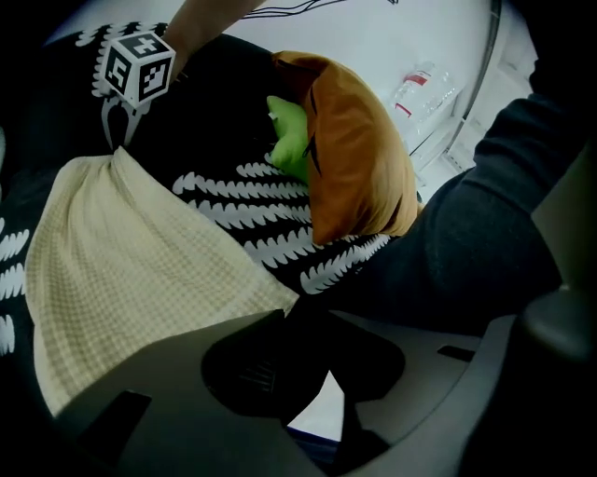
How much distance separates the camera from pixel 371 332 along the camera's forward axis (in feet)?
0.187

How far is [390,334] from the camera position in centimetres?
5.1

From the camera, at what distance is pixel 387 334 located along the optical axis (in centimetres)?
5.2
